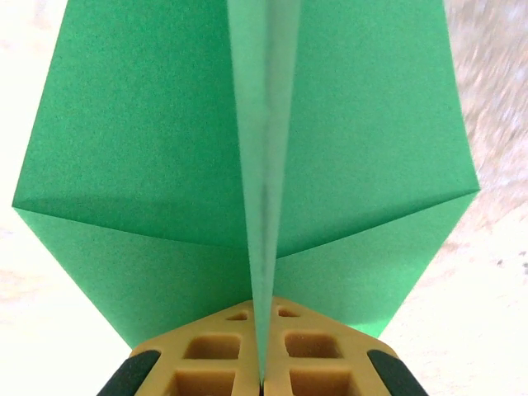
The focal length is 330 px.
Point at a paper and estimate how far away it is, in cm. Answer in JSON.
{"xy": [171, 111], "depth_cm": 8.8}
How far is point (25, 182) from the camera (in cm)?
8.8
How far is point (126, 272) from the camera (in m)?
0.091
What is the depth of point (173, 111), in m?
0.088
